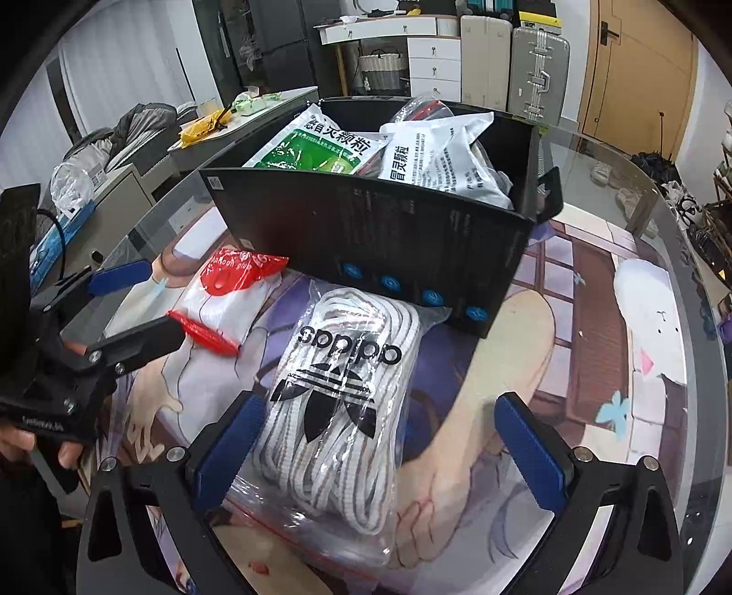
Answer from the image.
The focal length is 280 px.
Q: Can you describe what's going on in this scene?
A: Black grippers with blue pads are positioned over a glass-topped table with a cartoon-style picture on it. A red and white packet and a clear bag of white cord lie in front of a black open box holding more packets. Behind the table are suitcases, a white desk with drawers and a wooden door.
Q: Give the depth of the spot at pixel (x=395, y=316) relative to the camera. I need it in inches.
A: approx. 4.6 inches
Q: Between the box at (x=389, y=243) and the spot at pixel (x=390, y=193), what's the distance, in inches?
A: approx. 1.0 inches
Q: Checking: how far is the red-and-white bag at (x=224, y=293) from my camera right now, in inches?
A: approx. 5.4 inches
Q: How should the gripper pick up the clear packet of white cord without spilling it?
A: Close the jaws gently around the middle of the packet and lift it slowly so the thin plastic doesn't slip or tear.
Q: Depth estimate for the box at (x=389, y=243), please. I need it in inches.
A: approx. 4.4 inches
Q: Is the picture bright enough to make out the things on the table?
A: Yes, the room is well lit and the items on the table are easy to make out.
